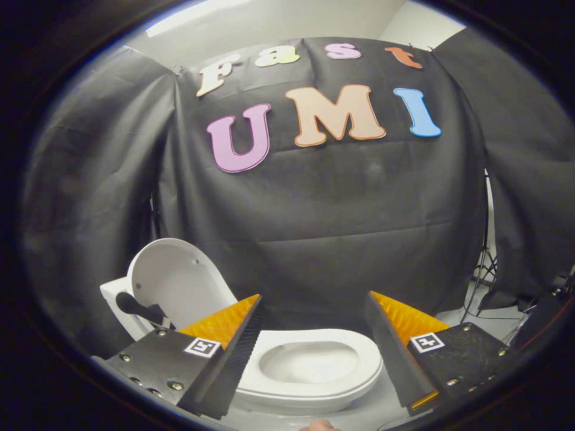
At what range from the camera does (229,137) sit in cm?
79.6

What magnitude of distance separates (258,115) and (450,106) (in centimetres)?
91.0

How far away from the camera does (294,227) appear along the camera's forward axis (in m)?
0.73

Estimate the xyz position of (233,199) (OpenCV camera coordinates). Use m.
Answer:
(-0.227, -0.076, 0.796)

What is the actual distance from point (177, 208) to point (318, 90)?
2.812ft

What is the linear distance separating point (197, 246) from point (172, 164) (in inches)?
18.33

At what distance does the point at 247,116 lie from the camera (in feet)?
2.50

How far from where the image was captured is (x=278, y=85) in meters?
0.72

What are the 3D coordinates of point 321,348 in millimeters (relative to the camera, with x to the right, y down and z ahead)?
(81, 437, 436)

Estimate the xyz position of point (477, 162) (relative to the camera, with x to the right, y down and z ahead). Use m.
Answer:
(0.839, -0.299, 0.543)

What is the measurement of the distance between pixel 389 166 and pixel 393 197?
0.14 metres

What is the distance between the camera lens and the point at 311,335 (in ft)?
1.57

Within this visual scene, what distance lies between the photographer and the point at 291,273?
74.2cm

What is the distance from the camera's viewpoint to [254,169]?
77.0cm

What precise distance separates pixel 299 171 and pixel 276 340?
0.68 metres

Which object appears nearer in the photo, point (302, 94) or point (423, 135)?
point (423, 135)

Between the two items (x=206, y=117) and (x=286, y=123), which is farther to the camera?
(x=206, y=117)

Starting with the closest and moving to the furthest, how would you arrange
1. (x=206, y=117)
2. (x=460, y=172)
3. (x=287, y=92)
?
(x=460, y=172), (x=287, y=92), (x=206, y=117)

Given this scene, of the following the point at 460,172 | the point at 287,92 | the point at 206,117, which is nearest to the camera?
the point at 460,172

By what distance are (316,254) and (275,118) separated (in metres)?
0.65

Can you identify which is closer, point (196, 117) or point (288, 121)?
point (288, 121)

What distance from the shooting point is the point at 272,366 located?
41.0cm

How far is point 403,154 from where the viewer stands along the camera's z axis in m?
0.63
